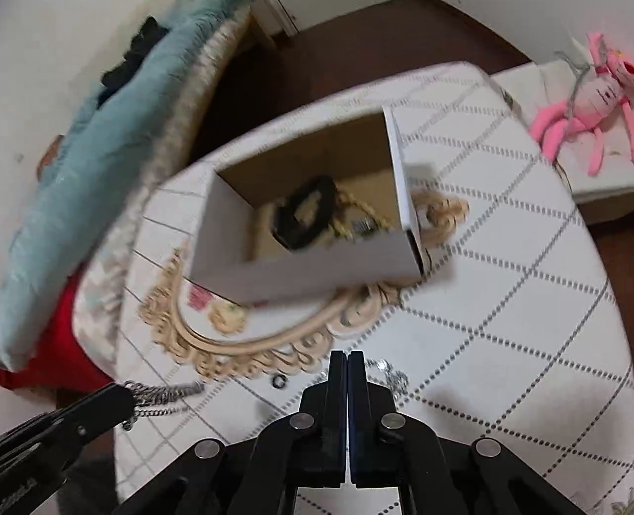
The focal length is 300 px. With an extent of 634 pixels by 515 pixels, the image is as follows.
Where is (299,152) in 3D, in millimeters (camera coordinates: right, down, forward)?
(-17, -95, 263)

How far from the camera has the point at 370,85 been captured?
0.35 meters

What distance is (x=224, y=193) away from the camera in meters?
0.29

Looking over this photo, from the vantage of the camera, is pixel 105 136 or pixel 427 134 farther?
pixel 105 136

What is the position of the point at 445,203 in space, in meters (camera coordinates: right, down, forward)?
(0.106, -0.047, 0.236)

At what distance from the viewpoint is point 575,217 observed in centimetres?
17.7

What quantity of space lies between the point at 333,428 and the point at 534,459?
170 millimetres

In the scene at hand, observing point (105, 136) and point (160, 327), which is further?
point (105, 136)

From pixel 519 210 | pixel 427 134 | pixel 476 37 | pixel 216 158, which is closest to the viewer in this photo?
pixel 519 210

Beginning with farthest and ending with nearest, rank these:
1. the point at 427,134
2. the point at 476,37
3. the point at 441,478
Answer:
the point at 476,37 → the point at 427,134 → the point at 441,478

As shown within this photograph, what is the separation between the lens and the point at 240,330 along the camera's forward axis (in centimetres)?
27.3

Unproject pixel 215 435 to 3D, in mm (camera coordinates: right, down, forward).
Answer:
(-99, 162, 237)

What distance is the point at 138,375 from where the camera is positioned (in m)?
0.32

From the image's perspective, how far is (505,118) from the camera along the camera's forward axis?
0.24 m

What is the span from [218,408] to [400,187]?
0.793 ft

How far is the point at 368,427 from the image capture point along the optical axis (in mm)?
71

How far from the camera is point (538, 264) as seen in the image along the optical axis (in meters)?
0.18

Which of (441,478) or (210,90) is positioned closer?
(441,478)

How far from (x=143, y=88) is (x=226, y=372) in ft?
2.33

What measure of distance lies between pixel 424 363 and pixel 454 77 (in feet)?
1.08

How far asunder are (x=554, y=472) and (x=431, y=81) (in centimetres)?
41.2

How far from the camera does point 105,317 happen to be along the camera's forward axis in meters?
0.41

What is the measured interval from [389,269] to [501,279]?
3.30 inches
